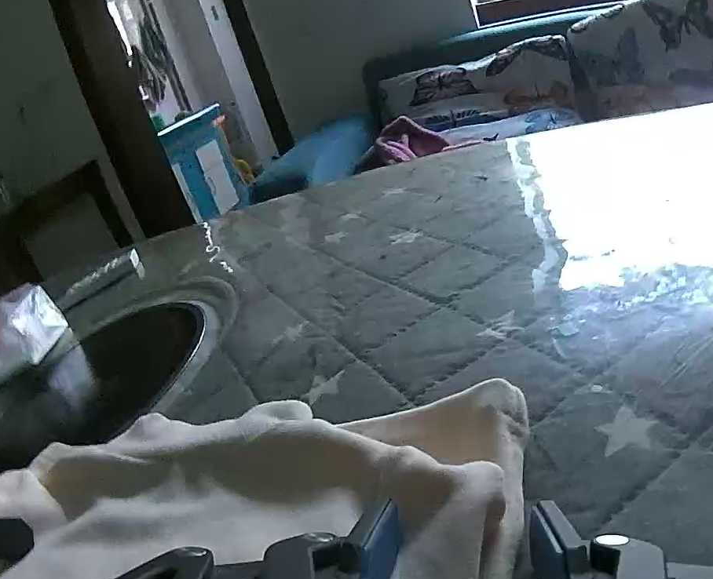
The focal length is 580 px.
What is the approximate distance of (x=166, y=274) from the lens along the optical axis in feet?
1.891

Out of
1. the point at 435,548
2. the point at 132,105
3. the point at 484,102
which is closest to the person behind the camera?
the point at 435,548

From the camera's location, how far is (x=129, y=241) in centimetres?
251.2

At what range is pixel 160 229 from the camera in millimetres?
2500

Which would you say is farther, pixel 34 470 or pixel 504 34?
pixel 504 34

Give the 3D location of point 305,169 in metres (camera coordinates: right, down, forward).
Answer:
(-0.128, -0.288, 1.392)

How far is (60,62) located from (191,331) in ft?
7.769

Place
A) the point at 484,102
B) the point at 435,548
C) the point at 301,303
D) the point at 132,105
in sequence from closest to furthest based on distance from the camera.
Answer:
the point at 435,548 < the point at 301,303 < the point at 484,102 < the point at 132,105

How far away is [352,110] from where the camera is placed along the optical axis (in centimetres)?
202.3

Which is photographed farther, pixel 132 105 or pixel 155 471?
pixel 132 105

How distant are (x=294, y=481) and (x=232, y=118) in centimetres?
410.1

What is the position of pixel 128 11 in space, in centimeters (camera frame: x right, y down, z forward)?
(-152.0, -180.7, 327.3)

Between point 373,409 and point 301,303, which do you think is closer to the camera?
point 373,409

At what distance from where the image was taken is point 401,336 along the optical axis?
29.2 centimetres

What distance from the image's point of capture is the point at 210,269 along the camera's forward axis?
0.526 meters

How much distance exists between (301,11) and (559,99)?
0.944 meters

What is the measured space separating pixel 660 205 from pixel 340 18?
181.7 cm

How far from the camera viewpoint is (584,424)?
192 millimetres

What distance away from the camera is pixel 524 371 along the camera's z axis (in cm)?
23.1

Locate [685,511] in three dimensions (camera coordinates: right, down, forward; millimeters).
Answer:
(95, 64, 143)

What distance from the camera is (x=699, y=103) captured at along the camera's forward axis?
142.8 centimetres

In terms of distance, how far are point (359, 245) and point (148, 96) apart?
3444 mm

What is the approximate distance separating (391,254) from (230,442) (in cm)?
22.0
